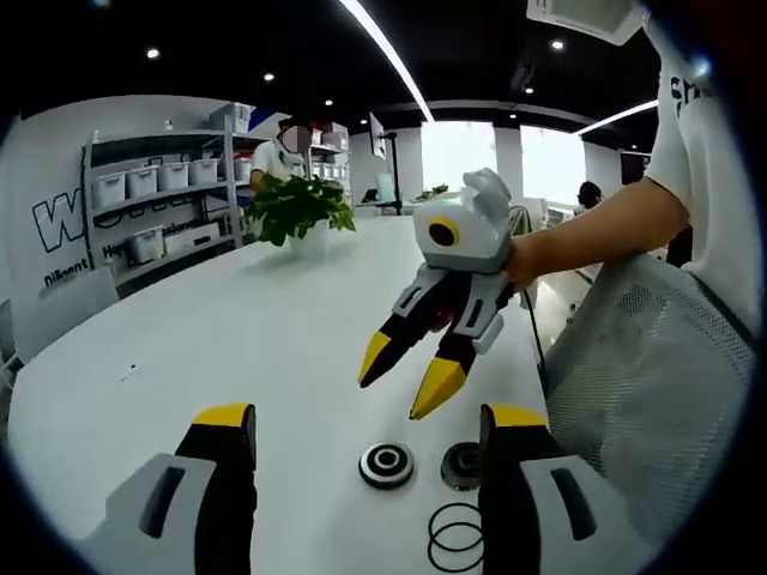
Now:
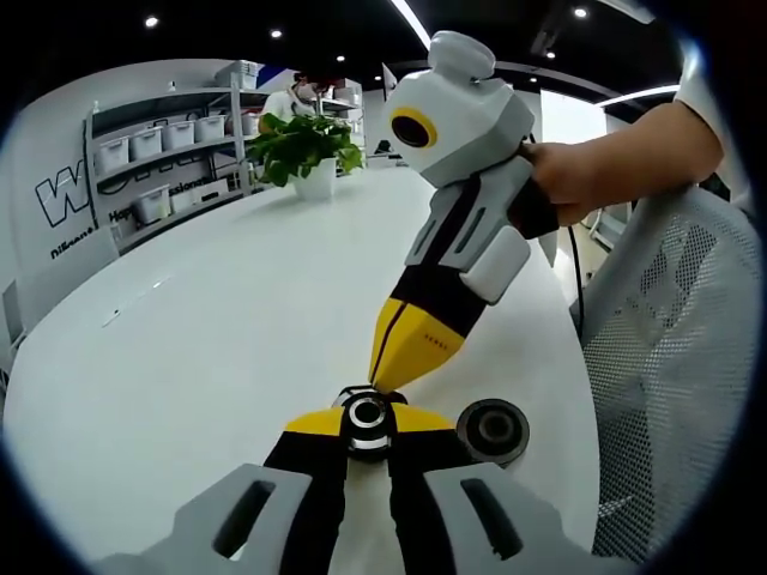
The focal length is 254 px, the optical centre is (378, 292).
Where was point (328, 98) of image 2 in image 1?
[317, 143]
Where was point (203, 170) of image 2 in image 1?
[194, 212]
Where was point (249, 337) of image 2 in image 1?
[279, 401]
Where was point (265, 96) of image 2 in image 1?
[256, 141]
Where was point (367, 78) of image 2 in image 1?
[353, 122]
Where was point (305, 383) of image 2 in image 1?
[332, 437]
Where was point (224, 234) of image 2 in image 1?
[228, 292]
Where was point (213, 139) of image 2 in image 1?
[207, 183]
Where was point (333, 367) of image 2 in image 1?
[352, 424]
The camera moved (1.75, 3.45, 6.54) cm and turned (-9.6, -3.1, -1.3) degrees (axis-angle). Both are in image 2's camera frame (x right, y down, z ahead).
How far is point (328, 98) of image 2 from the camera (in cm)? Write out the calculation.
In image 1: (317, 143)
Lens distortion: too large to triangulate
Estimated depth: about 309.1 cm
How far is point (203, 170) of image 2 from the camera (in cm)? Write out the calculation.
In image 1: (194, 212)
Lens distortion: too large to triangulate
Estimated depth: about 209.8 cm
